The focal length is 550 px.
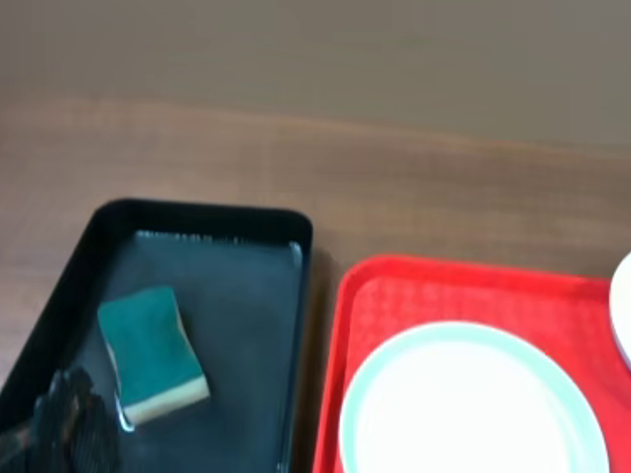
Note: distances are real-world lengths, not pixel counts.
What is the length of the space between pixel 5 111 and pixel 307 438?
0.514 meters

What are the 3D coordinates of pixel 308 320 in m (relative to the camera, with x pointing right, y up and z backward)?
(-0.004, -0.069, -0.455)

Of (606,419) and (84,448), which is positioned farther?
(606,419)

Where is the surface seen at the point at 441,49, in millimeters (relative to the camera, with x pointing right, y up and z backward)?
(136, 202, -575)

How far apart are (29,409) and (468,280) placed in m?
0.346

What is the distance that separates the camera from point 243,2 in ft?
1.859

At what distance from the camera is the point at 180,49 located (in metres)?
0.614

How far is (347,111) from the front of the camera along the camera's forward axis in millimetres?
646

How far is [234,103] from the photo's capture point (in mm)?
656

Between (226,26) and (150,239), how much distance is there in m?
0.243

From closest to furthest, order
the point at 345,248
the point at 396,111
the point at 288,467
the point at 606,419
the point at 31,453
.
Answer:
the point at 31,453 → the point at 288,467 → the point at 606,419 → the point at 345,248 → the point at 396,111

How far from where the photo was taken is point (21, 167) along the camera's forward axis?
0.587m

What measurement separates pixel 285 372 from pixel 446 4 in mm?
391

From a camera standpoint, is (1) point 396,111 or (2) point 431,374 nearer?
(2) point 431,374

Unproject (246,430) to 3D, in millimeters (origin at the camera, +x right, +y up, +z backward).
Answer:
(-46, -134, -388)

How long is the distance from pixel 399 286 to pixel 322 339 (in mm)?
85

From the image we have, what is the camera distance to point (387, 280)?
481mm

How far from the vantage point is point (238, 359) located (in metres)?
0.426

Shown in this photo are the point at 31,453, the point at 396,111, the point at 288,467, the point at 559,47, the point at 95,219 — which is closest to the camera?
the point at 31,453

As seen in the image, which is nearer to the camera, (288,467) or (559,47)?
(288,467)

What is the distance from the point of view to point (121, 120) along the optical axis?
64.5 centimetres

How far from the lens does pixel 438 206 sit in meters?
0.553

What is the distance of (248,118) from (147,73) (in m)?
0.120
